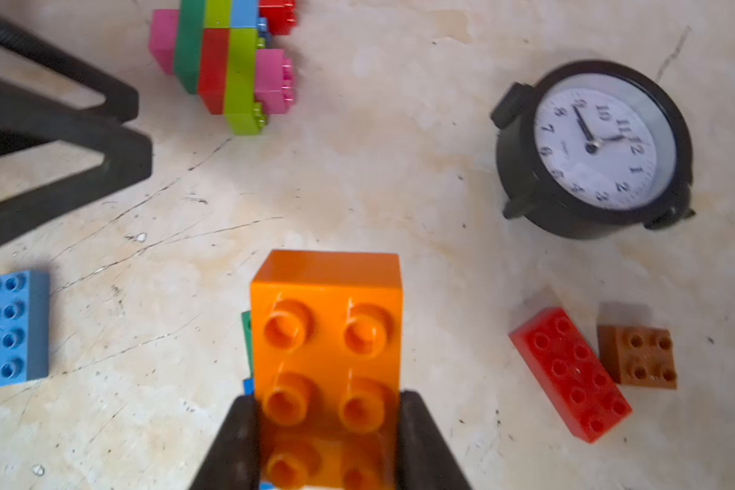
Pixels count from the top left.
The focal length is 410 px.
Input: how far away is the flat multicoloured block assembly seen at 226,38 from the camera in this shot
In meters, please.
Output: 0.293 meters.
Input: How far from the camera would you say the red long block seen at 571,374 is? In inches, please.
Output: I'd estimate 9.4 inches.
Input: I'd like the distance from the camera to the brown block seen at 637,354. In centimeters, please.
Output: I'd say 24.0 centimeters.
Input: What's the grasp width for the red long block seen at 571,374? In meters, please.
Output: Probably around 0.036 meters.
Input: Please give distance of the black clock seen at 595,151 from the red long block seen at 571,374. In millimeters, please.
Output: That's roughly 132 millimeters.
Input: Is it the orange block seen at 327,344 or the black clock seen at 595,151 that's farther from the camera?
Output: My answer is the black clock.
